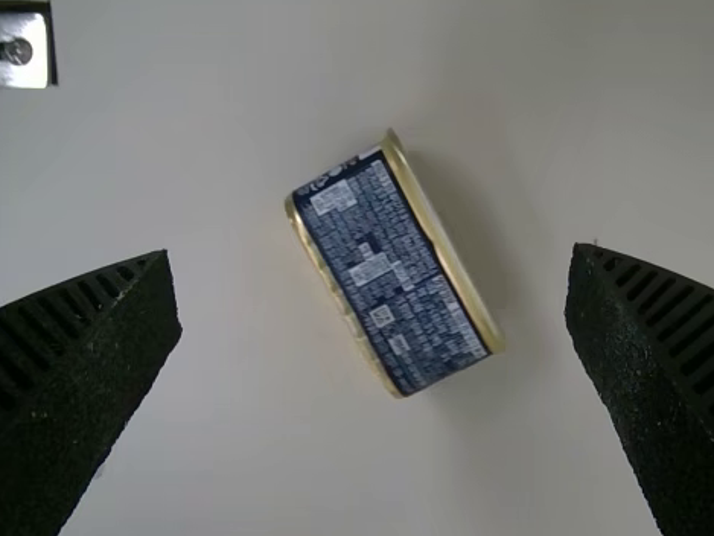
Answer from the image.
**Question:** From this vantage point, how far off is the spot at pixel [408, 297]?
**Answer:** roughly 22.5 centimeters

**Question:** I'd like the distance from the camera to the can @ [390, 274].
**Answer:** roughly 22.5 centimeters

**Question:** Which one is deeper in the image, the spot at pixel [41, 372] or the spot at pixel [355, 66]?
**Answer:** the spot at pixel [355, 66]

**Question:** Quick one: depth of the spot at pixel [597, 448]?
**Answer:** roughly 27.6 centimeters

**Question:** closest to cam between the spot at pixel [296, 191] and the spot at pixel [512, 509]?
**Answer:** the spot at pixel [296, 191]

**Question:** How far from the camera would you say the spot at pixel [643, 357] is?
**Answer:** roughly 8.9 centimeters

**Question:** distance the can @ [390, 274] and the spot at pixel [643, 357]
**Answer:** roughly 14.1 centimeters

